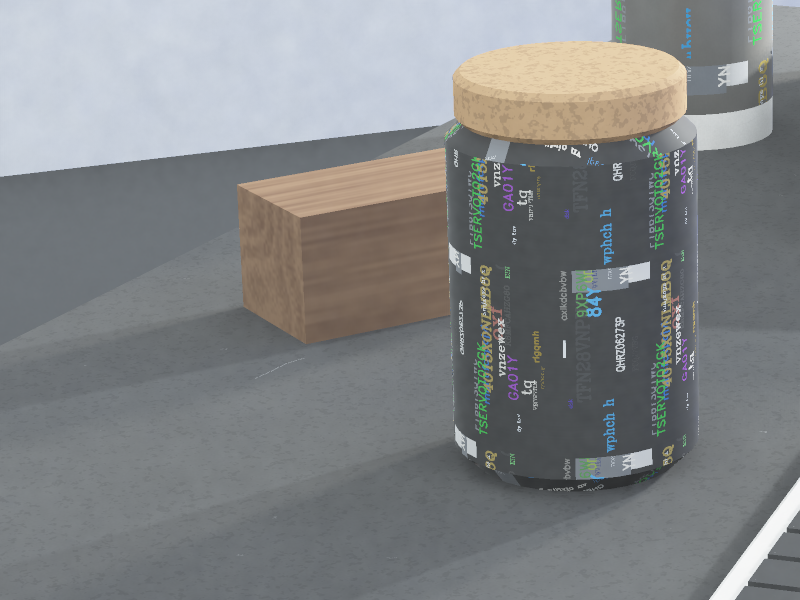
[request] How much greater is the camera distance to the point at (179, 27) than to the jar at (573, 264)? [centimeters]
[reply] 384 cm.
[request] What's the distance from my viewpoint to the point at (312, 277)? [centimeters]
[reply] 105 cm.
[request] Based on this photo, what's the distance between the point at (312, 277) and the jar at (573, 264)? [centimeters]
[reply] 18 cm.
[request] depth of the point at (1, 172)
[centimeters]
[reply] 471 cm.
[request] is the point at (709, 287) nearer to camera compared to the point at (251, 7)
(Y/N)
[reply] Y.
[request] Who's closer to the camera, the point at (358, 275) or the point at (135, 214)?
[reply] The point at (358, 275).
